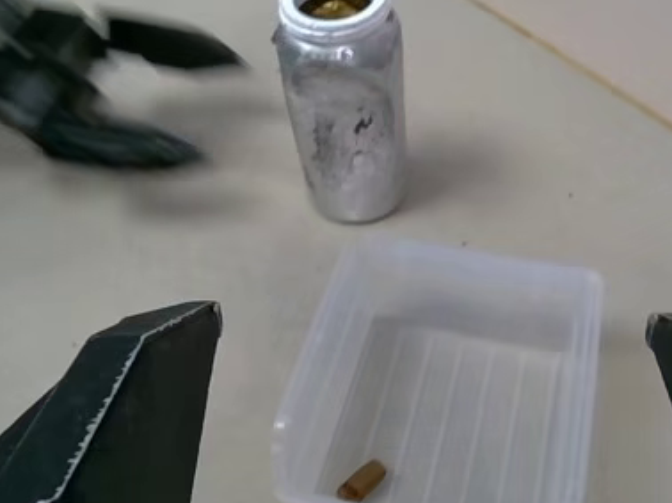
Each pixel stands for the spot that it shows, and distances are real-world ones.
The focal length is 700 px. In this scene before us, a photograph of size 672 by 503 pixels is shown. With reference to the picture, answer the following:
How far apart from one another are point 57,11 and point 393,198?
0.188m

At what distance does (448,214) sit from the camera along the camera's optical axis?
33.8cm

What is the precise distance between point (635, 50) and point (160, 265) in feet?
0.961

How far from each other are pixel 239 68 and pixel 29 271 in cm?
16.7

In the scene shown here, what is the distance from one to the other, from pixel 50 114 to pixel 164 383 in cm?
29.6

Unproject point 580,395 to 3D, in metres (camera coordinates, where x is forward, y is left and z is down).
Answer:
(0.262, -0.094, 0.055)

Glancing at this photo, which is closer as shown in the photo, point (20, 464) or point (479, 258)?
point (20, 464)

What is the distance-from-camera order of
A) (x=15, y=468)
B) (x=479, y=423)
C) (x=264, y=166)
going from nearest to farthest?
(x=15, y=468), (x=479, y=423), (x=264, y=166)

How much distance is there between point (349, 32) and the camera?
285 millimetres

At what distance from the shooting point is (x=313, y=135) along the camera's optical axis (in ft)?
1.056

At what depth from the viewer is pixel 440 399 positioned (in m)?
0.280

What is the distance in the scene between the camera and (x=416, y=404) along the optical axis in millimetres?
281

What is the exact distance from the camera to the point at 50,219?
0.363m

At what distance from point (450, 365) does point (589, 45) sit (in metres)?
0.232

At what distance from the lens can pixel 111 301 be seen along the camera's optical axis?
0.329 metres

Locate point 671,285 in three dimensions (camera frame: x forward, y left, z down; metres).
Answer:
(0.298, -0.147, 0.015)

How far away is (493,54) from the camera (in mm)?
412

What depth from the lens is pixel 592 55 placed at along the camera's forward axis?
0.403 metres

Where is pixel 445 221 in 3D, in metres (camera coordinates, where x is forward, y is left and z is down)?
(0.335, -0.053, -0.014)

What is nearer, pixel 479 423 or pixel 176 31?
pixel 479 423

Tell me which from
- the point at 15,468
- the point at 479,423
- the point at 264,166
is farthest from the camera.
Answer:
the point at 264,166

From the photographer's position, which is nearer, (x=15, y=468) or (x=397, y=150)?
(x=15, y=468)
